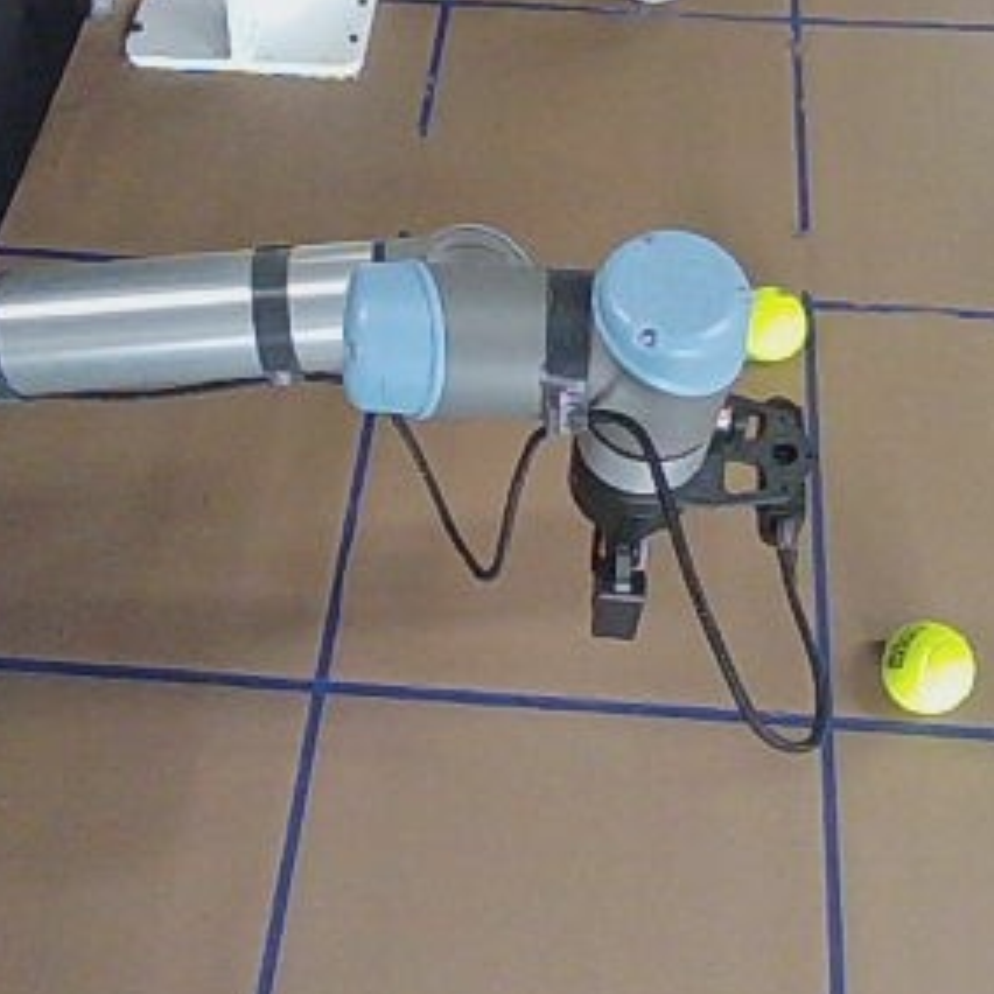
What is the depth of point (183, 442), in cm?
114.9
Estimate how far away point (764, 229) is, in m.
1.286
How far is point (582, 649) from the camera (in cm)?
103.6
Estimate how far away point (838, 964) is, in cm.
90.8
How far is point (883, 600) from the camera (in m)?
1.062
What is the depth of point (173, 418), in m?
1.164
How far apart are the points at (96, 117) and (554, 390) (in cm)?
93.4
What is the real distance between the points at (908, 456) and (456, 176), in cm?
52.9
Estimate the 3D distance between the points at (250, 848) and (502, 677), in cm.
22.3
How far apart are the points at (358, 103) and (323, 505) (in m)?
0.479
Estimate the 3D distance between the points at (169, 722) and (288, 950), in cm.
19.7
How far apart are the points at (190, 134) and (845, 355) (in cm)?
71.0
